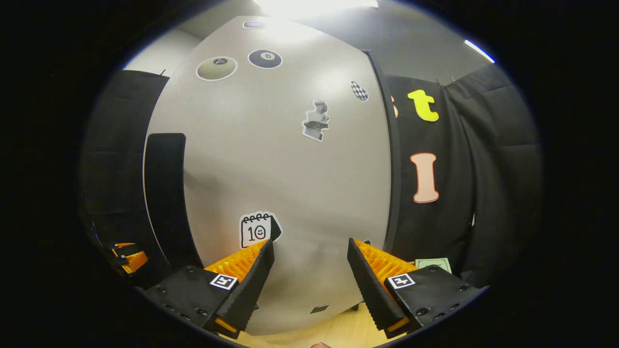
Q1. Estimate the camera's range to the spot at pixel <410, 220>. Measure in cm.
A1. Roughly 64.7 cm.

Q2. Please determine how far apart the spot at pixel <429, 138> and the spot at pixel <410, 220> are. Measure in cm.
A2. It's about 51.7 cm.

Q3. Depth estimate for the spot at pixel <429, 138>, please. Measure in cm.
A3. Estimated at 64.8 cm.

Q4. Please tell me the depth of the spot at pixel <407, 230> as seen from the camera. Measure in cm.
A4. That's 64.6 cm.

